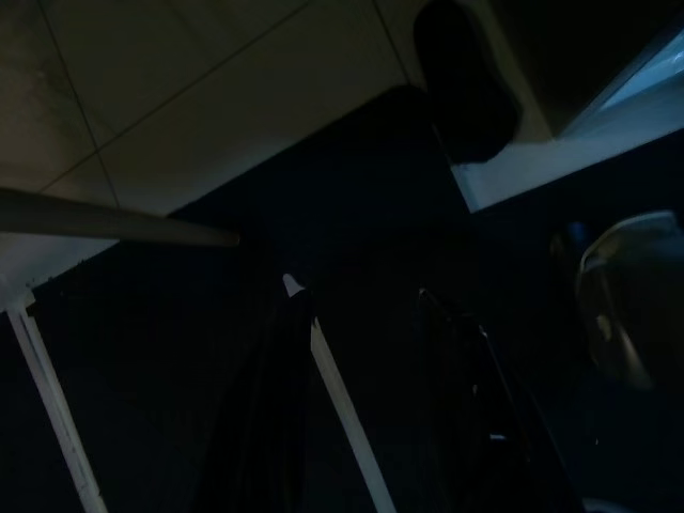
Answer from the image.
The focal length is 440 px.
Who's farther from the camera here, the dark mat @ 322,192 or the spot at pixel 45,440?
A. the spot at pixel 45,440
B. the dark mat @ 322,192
A. the spot at pixel 45,440

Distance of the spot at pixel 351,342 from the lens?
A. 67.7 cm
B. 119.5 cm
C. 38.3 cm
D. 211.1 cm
A. 67.7 cm

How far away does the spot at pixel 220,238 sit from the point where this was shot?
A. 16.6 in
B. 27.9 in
B. 27.9 in

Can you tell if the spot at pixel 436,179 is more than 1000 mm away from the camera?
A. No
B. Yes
A. No

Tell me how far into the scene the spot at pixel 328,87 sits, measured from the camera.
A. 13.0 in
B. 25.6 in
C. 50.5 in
B. 25.6 in

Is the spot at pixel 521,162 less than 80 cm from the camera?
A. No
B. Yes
B. Yes

